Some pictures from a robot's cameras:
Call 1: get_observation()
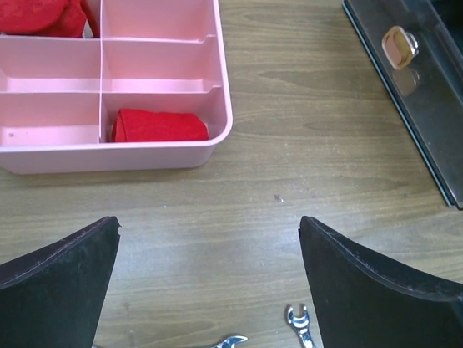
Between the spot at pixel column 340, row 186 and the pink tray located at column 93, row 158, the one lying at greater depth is the spot at pixel column 340, row 186.
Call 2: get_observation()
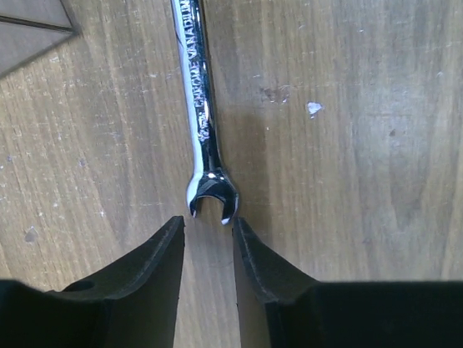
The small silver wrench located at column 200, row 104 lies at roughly 14.1 centimetres from the camera.
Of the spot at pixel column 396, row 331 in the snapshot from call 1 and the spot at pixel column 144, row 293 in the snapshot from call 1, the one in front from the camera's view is the spot at pixel column 396, row 331 in the snapshot from call 1.
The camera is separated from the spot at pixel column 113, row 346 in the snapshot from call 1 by 29.4 centimetres.
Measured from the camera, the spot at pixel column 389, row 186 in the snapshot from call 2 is 14.0 centimetres away.
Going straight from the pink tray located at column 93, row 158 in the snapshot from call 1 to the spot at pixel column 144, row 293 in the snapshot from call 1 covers 13.8 centimetres.
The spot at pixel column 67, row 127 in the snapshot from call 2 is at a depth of 15.7 centimetres.
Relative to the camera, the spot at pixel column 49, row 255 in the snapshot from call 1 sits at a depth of 9.4 centimetres.
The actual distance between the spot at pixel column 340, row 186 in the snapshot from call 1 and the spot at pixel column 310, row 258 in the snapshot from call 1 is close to 28.2 centimetres.
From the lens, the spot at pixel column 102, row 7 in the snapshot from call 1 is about 33.0 centimetres away.
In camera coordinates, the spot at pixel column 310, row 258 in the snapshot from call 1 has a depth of 13.4 centimetres.
